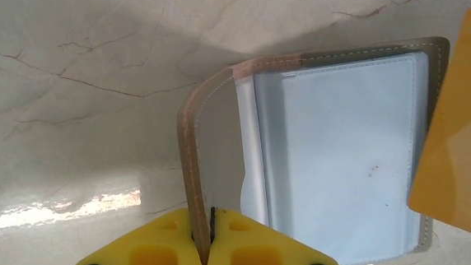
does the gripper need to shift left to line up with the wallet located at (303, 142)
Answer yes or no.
No.

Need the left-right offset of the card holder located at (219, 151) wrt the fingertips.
Right 0.5 cm.

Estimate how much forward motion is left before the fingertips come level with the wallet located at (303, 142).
About 4.3 cm.

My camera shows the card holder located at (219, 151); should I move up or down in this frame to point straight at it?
Up.

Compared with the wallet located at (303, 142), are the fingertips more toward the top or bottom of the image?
Bottom.

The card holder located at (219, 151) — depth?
About 10.4 cm.

